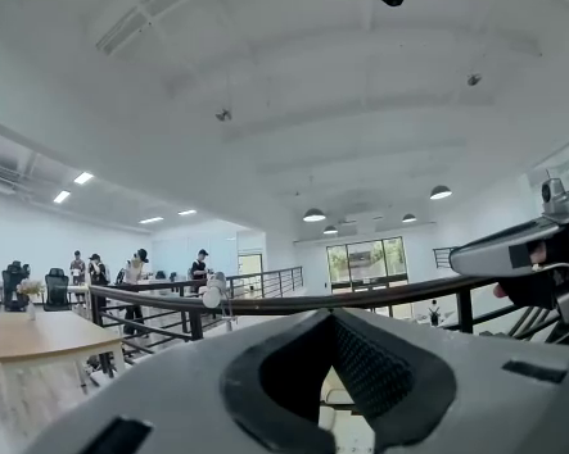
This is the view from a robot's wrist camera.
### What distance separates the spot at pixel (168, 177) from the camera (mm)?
2817 mm

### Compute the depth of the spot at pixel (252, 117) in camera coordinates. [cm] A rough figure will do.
305 cm

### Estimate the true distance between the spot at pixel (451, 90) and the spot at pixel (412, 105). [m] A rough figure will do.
0.74 m

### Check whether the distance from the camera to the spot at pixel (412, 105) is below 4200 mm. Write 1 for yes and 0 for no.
1

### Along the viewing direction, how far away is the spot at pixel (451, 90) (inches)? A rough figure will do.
79 in

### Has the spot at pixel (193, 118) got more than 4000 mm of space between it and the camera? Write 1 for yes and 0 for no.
0

